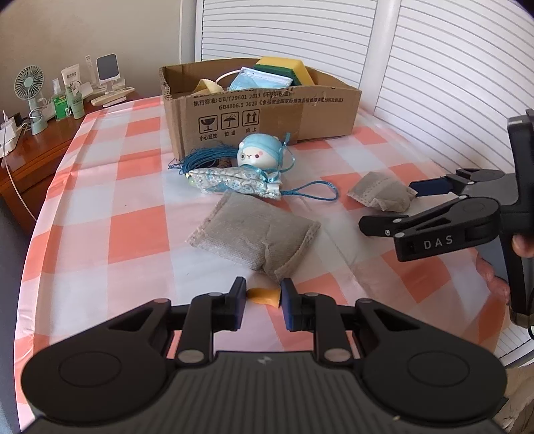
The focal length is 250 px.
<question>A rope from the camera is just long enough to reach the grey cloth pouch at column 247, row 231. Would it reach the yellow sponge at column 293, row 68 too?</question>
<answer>no</answer>
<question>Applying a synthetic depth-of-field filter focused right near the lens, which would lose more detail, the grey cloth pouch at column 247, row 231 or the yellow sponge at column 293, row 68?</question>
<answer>the yellow sponge</answer>
